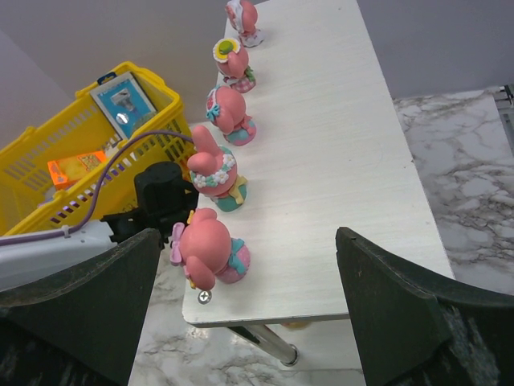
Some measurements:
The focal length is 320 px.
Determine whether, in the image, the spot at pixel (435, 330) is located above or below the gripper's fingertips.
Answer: In the image, the spot at pixel (435, 330) is below the gripper's fingertips.
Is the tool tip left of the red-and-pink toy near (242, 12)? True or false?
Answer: false
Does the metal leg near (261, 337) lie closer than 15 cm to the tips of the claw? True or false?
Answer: false
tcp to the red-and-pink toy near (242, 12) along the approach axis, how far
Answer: Something like 35.8 cm.
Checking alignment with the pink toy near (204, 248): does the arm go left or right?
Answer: left
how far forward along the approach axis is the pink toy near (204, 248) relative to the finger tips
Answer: 2.8 cm more.
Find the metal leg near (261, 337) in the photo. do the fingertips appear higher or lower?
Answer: In the photo, the fingertips appear higher than the metal leg near (261, 337).
